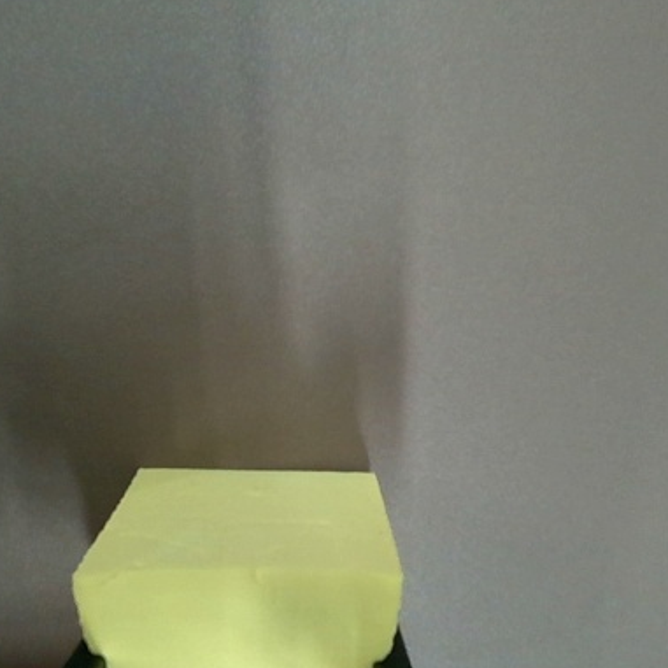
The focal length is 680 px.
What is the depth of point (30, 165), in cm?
15.6
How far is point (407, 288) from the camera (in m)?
0.170
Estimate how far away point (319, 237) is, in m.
0.165
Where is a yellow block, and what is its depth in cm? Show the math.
Position in the image: (239, 593)
Opposite edges: (90, 646), (390, 646)
Size in the image = 390 - 90 = 300 px
True size ≈ 5.9 cm
Depth = focal length * true size / size in the image = 680 * 5.9 / 300 = 13.4 cm
